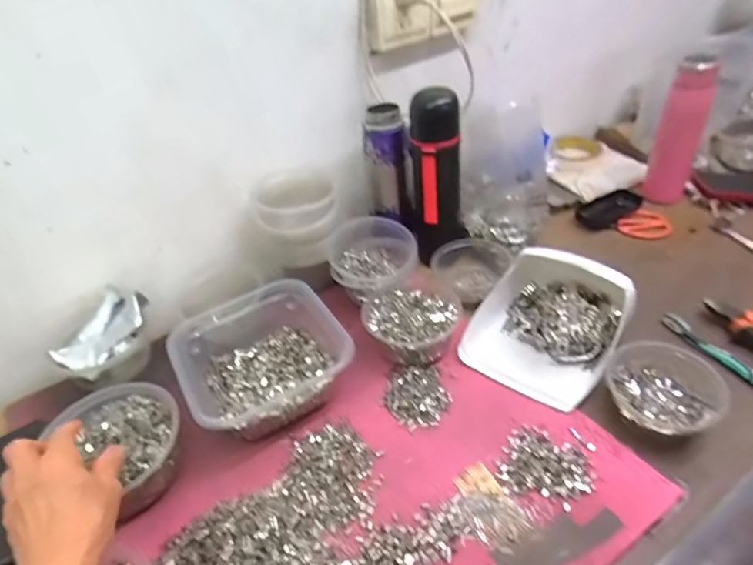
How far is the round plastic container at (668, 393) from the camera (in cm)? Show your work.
Opposite edges: (608, 387), (728, 387)
Actual span: about 12.3 cm
Span in the image = 728 - 608 = 120 px
Focal length: about 500 px
Depth = focal length * actual span / span in the image = 500 * 12.3 / 120 = 51.2 cm
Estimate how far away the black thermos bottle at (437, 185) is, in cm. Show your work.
Opposite edges: (418, 91), (428, 265)
Actual span: about 23.7 cm
Span in the image = sqrt((428 - 418)^2 + (265 - 91)^2) = 174 px
Depth = focal length * actual span / span in the image = 500 * 23.7 / 174 = 68.1 cm
